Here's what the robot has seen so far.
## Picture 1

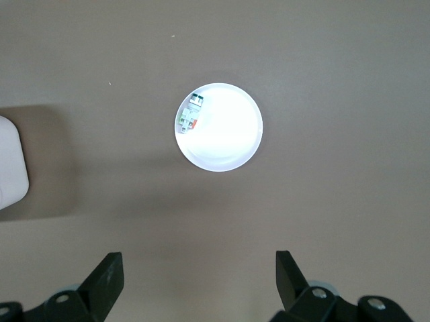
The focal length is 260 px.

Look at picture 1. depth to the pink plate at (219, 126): 56.0 cm
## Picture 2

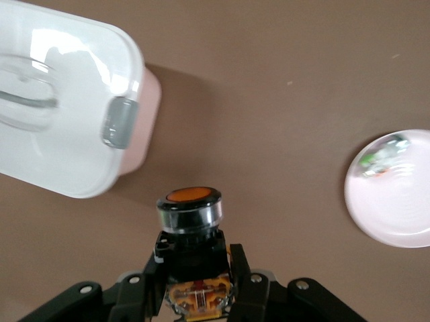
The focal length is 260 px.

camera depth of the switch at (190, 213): 12.7 cm
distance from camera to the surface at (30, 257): 54.8 cm
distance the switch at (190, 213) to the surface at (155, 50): 43.8 cm
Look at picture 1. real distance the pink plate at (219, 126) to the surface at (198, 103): 6.9 cm
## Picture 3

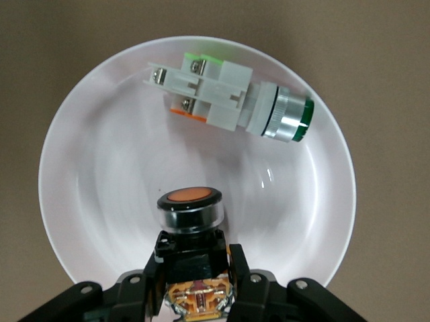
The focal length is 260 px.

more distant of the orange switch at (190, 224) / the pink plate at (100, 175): The pink plate
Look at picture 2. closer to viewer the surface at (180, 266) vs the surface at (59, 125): The surface at (180, 266)
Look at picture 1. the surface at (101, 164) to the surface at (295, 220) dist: 45.4 cm
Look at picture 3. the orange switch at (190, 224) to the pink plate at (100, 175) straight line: 7.9 cm
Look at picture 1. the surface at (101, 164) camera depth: 58.1 cm
